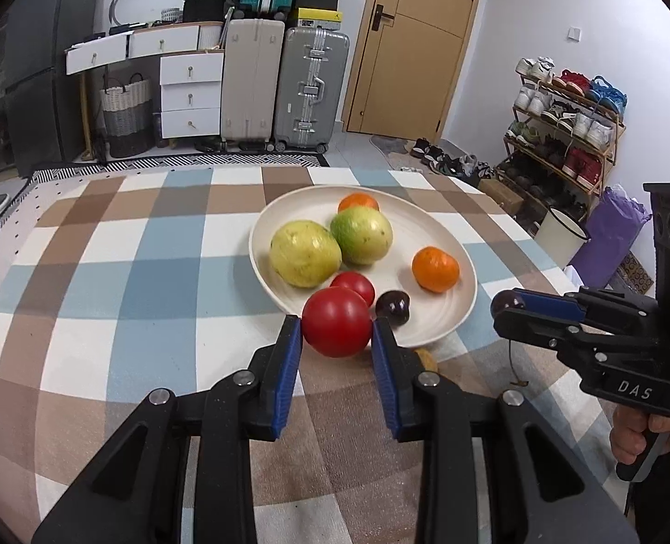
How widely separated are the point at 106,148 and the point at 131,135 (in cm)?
31.0

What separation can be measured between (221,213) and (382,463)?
12.40 inches

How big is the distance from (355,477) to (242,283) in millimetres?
193

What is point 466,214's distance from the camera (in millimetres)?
452

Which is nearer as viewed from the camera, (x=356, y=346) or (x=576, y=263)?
(x=356, y=346)

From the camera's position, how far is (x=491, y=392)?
21.3 cm

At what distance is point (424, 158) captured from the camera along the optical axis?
87.26 inches

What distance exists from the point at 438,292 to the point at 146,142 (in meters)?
2.136

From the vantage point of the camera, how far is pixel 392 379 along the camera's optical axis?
0.081m

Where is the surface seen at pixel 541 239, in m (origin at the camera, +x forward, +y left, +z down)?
(1.261, -1.138, -0.159)

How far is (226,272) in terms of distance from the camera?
0.868ft

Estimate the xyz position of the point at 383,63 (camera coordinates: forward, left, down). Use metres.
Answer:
(2.059, -0.448, -1.888)

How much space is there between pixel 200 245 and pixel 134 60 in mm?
2037

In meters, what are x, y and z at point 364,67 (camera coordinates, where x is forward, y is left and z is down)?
(2.055, -0.264, -1.826)

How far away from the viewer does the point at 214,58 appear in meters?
1.256

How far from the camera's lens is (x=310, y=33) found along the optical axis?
1.287 m

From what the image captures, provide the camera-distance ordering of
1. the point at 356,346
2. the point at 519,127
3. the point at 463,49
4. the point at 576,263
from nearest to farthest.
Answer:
the point at 356,346
the point at 576,263
the point at 519,127
the point at 463,49

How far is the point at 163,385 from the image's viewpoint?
17.1 cm

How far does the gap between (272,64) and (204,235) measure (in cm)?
167.5

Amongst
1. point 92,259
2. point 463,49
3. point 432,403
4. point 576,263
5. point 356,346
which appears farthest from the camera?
point 463,49

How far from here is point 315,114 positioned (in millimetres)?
1694

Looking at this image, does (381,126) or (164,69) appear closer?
(164,69)

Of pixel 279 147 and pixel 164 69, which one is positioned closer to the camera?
pixel 164 69
